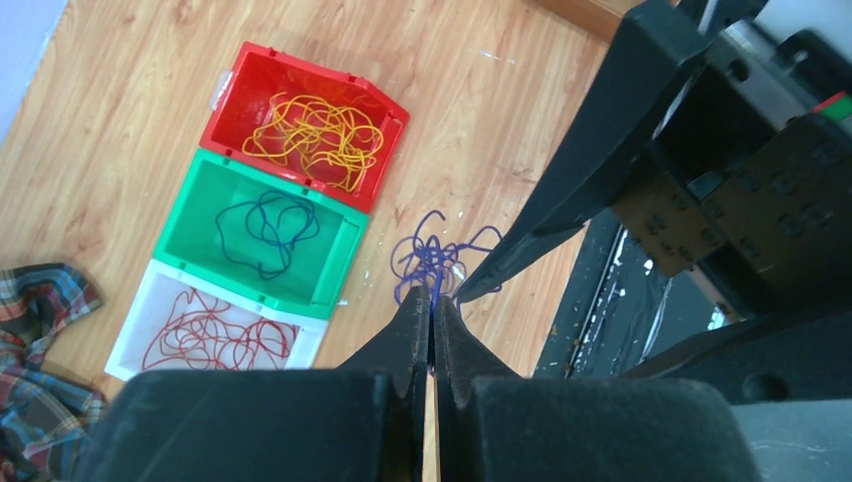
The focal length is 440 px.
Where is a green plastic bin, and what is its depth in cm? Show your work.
Position in the image: (223, 183)
Endpoints: (176, 200), (346, 272)
Size in the image = √((346 - 176)² + (272 - 200)²) = 185 px
True size ≈ 18.3 cm
Distance = focal length · true size / size in the image = 440 · 18.3 / 185 = 43.5 cm
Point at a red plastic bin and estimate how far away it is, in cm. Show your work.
Position in the image: (270, 72)
Endpoints: (224, 89), (392, 156)
Size in the image = √((392 - 224)² + (156 - 89)²) = 181 px
True size ≈ 18.2 cm
Distance = focal length · true size / size in the image = 440 · 18.2 / 181 = 44.2 cm
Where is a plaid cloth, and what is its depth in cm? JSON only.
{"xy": [51, 412], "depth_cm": 45.8}
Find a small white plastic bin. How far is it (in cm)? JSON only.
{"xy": [193, 325], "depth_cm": 49.7}
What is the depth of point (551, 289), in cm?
48.0
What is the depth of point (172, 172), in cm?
51.9
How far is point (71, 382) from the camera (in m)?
0.495
